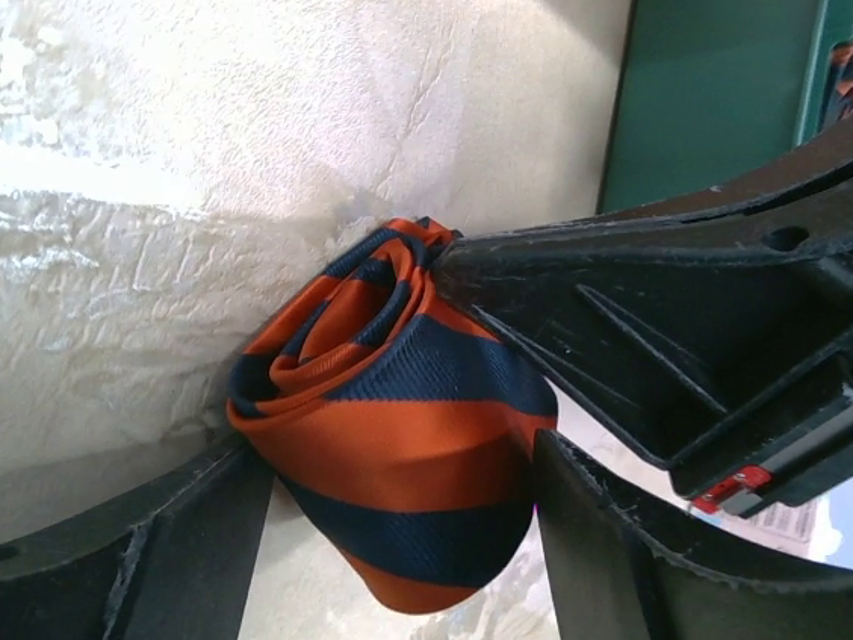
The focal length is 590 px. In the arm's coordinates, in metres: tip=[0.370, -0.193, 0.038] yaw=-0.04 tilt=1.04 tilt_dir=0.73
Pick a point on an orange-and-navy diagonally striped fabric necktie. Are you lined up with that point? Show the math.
Orange-and-navy diagonally striped fabric necktie: pixel (395, 416)
Going straight down, the gripper lands at: (400, 439)
Error right in the picture ≈ -0.016 m
Error up in the picture ≈ 0.012 m
Picture right, in the arm's axes = (cos(yaw), sin(yaw)) = (cos(-0.04), sin(-0.04)) = (0.999, -0.040)
Picture up, in the arm's axes = (-sin(yaw), cos(yaw)) = (0.040, 0.999)
Move = error right × picture right + error up × picture up = -0.016 × (0.999, -0.040) + 0.012 × (0.040, 0.999) = (-0.016, 0.013) m
New position = tip + move = (0.370, -0.193) + (-0.016, 0.013) = (0.354, -0.180) m
Length of the move = √((-0.016)² + 0.013²) = 0.021 m
Lined up (within 0.02 m)? 0.021 ≥ 0.02, so no
